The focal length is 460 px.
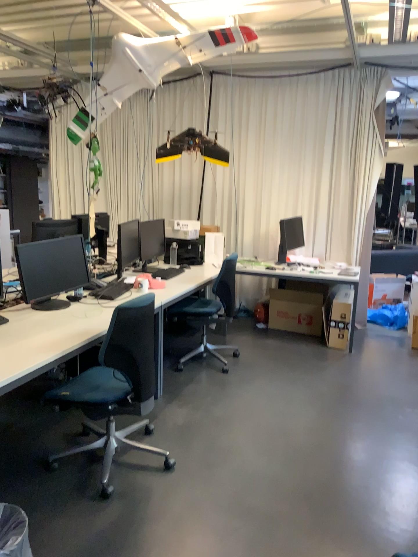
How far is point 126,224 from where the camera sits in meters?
3.69

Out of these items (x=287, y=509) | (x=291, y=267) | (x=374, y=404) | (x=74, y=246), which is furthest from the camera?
(x=291, y=267)

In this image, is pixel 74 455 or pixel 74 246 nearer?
pixel 74 455

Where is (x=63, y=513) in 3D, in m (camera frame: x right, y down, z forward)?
(-0.69, 1.11, 2.18)

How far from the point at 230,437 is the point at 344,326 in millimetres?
2090

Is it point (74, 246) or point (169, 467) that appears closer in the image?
point (169, 467)

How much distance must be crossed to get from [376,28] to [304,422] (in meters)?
3.51

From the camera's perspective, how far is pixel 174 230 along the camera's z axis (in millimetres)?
4914

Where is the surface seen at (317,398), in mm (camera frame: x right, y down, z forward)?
(808, 909, 3471)

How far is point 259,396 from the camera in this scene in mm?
3477

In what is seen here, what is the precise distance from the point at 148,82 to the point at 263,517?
3449mm

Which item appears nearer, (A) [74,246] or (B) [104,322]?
(B) [104,322]

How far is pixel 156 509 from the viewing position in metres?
2.23

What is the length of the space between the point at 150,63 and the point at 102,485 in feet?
10.4

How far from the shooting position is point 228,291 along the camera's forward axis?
4.38 metres

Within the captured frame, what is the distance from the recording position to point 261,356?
4301mm

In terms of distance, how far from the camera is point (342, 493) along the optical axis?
2.38m

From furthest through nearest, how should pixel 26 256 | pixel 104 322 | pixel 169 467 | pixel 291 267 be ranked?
pixel 291 267, pixel 26 256, pixel 104 322, pixel 169 467

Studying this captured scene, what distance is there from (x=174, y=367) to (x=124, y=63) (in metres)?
2.53

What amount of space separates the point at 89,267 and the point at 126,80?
164 centimetres

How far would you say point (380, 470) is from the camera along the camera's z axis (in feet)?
8.52

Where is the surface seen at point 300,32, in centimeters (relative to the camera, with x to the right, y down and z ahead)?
(85, -230, 436)

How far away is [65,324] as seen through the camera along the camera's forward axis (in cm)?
267
